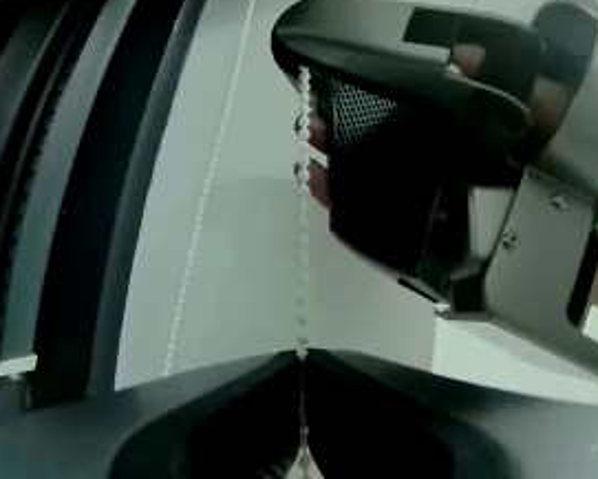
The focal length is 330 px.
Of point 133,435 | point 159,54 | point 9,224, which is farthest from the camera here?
point 159,54

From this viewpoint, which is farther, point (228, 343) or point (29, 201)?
point (228, 343)

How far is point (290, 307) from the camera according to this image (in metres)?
0.231

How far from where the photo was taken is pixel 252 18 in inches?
10.63

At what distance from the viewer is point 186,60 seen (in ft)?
0.882

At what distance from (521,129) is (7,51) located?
1.099ft

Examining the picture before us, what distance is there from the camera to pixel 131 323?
0.785 feet

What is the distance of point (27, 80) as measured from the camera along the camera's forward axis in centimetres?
18.1

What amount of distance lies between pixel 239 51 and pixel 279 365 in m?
0.266

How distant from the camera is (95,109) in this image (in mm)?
225

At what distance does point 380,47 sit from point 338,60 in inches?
0.70

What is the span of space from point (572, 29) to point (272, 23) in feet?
0.847

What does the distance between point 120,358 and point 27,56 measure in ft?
0.785

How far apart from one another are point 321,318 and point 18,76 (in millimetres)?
280

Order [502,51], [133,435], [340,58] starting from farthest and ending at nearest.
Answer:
[340,58] → [502,51] → [133,435]

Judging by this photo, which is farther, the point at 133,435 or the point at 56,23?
the point at 56,23

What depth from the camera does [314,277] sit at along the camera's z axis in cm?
23.1

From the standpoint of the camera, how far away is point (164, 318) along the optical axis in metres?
0.238

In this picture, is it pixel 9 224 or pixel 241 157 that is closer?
pixel 9 224

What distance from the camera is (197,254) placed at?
0.796 ft

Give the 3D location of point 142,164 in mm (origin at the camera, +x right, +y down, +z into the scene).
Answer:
(-121, -56, 238)

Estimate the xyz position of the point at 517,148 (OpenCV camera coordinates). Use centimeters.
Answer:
(7.4, -2.9, 9.7)

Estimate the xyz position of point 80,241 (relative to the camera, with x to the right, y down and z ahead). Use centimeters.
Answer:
(-15.5, 0.5, 21.3)
